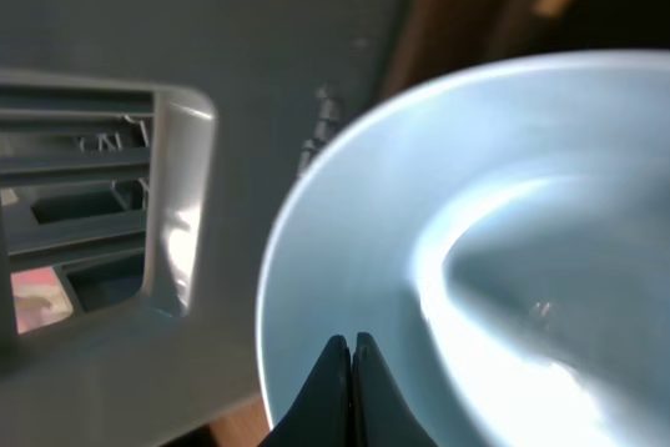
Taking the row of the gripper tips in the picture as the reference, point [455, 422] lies below it.
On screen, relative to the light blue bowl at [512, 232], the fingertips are lower.
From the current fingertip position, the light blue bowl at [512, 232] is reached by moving 3.9 cm right, 2.9 cm up and 1.3 cm forward.
